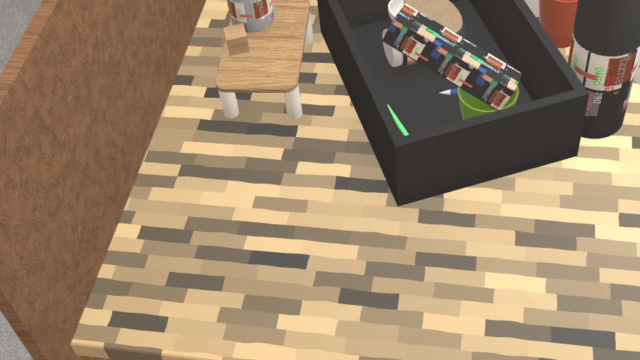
Seen from the camera, the box located at (452, 57) lies at a depth of 1.176 m.
The photo places the block located at (236, 39) at a depth of 1.314 m.
The distance from the camera to the spot at (399, 238) comes out to 1.180 m.
